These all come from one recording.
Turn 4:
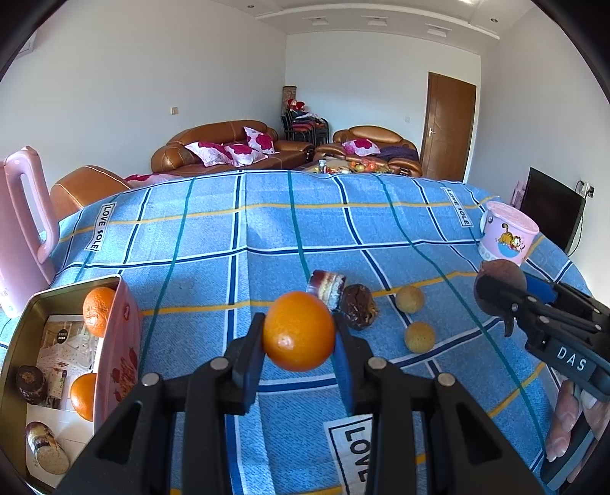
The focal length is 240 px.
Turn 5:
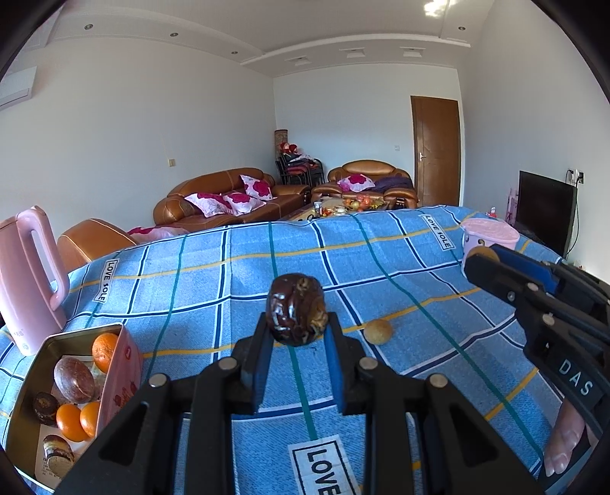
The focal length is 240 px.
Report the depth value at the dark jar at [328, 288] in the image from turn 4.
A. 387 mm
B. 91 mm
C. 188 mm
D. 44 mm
C
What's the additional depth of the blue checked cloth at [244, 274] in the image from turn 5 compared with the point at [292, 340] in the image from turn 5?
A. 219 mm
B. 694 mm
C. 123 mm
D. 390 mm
A
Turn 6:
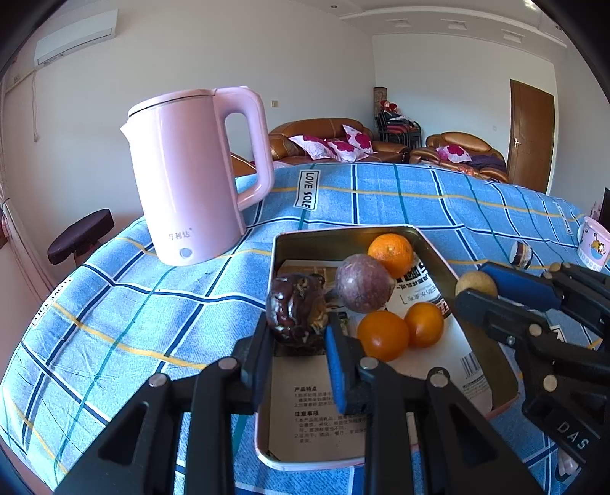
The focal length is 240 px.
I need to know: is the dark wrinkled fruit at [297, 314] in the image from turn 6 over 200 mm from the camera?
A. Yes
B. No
B
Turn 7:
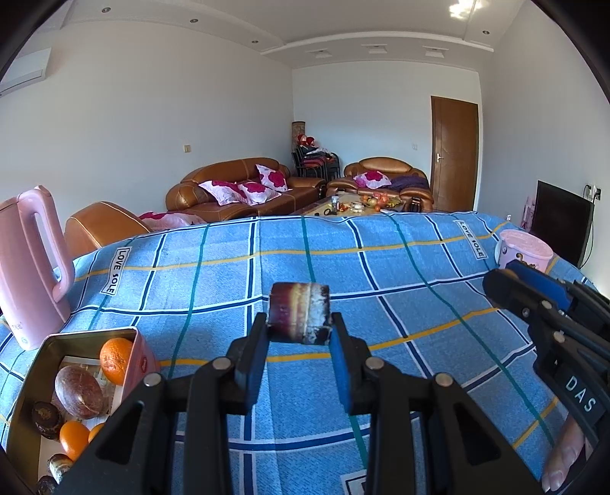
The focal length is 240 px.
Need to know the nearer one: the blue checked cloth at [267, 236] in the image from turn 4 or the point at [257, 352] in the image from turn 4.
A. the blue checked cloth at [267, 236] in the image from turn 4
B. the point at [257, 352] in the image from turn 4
B
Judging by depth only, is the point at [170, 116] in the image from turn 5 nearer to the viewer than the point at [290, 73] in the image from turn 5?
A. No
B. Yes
B
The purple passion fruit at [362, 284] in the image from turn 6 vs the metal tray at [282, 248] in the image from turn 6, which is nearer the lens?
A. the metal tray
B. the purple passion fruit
B
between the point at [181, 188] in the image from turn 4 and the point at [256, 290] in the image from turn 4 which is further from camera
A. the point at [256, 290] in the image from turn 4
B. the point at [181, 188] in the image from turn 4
B
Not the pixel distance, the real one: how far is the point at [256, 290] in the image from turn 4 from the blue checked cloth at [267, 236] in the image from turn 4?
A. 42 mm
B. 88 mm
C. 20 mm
B
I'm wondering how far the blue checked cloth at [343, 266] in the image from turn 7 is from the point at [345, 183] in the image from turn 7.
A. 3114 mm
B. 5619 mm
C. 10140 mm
A
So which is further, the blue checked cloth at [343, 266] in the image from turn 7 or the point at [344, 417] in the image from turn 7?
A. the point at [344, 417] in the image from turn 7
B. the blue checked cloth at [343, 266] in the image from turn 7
B
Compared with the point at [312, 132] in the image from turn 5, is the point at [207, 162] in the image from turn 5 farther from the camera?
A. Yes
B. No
B
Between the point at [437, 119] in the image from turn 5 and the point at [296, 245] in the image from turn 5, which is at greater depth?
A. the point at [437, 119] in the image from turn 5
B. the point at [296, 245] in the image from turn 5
A
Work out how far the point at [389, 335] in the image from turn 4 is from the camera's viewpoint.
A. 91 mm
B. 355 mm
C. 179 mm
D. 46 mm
C
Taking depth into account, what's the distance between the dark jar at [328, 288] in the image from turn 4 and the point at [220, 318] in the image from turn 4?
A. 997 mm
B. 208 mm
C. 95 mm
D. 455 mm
C
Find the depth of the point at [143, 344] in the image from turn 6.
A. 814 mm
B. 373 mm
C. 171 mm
C
